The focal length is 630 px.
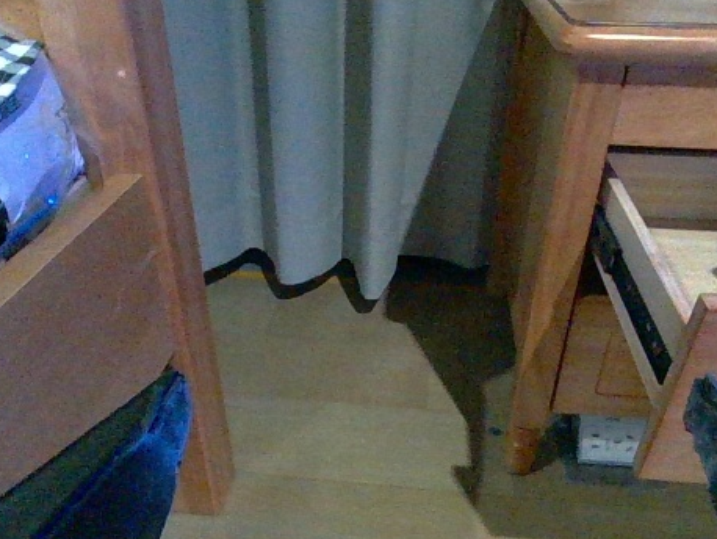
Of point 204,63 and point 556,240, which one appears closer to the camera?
point 556,240

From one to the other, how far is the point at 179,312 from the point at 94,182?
126 mm

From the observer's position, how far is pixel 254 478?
0.71m

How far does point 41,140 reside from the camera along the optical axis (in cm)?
37.5

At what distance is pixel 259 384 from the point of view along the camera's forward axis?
839 millimetres

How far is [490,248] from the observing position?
0.96 metres

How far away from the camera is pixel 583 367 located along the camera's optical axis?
610mm

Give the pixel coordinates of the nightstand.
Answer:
[694, 16]

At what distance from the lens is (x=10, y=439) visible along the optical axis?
1.074 ft

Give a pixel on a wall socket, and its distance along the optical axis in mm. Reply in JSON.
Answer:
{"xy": [612, 441], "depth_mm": 702}

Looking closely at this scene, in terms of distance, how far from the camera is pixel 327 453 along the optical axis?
742 millimetres

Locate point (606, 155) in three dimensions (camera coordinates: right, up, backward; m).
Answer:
(0.197, 0.090, -0.487)

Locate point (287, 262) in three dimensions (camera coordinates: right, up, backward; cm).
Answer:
(-10.8, 1.1, -96.0)

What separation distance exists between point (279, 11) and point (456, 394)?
0.53m

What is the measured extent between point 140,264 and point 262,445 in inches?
14.44

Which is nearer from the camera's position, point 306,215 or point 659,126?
point 659,126

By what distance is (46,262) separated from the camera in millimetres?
355

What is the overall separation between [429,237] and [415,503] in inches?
17.14

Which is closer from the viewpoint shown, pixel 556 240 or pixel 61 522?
pixel 61 522
